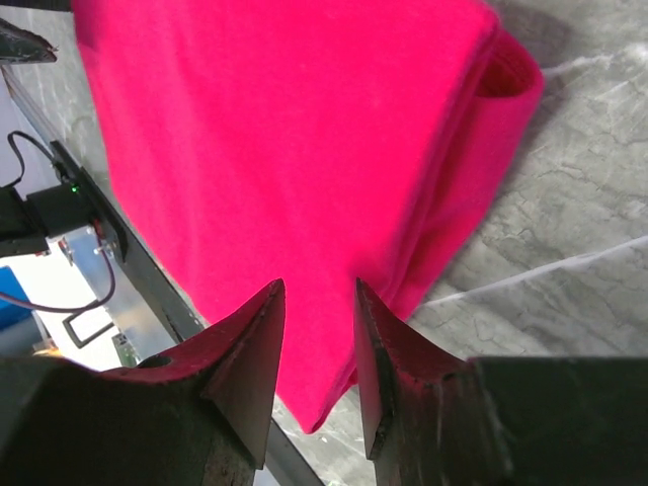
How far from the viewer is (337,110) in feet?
0.413

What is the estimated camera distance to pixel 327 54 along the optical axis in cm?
11.8

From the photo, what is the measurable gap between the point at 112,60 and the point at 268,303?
0.192 metres

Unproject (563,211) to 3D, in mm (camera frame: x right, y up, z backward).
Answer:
(66, 9, -113)

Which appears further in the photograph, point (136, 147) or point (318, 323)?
point (136, 147)

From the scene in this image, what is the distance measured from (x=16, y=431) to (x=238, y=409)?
0.056m

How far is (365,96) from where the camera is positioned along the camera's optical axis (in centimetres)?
11.6

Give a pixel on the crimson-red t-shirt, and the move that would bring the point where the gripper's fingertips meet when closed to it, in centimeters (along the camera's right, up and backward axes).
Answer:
(273,133), offset (-1.7, 6.0, -0.5)

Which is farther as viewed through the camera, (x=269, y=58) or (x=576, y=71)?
(x=269, y=58)

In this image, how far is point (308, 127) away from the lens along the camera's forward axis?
5.47 inches

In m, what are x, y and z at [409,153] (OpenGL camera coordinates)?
(0.022, 0.025, -0.112)

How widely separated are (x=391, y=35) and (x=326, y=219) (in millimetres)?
72

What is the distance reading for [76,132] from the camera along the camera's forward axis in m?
0.469

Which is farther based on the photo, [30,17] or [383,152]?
[30,17]

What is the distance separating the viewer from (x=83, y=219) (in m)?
0.525

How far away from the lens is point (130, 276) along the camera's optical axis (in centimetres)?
56.9

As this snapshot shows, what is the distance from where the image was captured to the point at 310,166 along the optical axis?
0.485ft

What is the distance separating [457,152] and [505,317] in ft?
0.222
